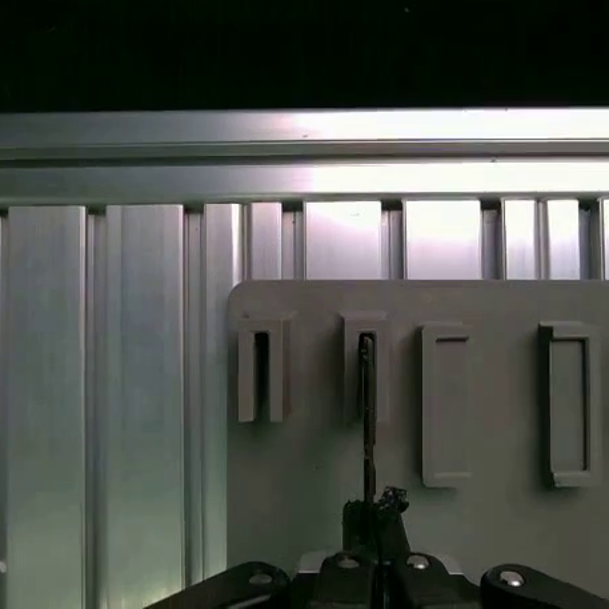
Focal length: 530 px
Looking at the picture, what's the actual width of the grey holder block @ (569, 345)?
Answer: 2.0 centimeters
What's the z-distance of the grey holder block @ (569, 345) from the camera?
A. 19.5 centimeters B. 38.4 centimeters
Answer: A
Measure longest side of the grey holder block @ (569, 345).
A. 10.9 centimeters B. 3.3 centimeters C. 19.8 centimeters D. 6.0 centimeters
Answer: D
